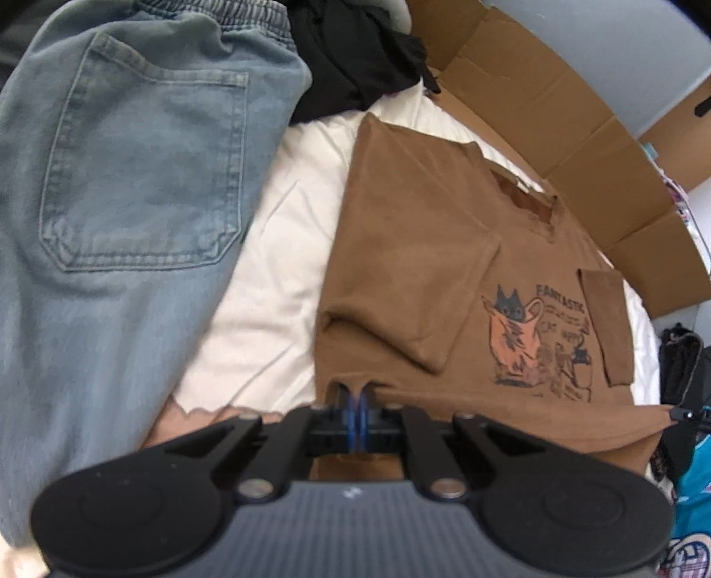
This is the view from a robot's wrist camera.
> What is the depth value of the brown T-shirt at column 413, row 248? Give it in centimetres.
The brown T-shirt at column 413, row 248 sits about 28.9 cm away.
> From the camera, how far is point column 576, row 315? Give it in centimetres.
Around 37.9 cm.
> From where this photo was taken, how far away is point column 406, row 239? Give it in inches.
Depth: 11.4 in.
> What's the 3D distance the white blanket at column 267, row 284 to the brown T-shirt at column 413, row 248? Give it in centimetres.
Estimated: 13.6 cm.
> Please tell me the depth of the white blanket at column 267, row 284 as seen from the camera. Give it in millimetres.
I'd estimate 224 mm.
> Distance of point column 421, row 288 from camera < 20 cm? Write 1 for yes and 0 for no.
0
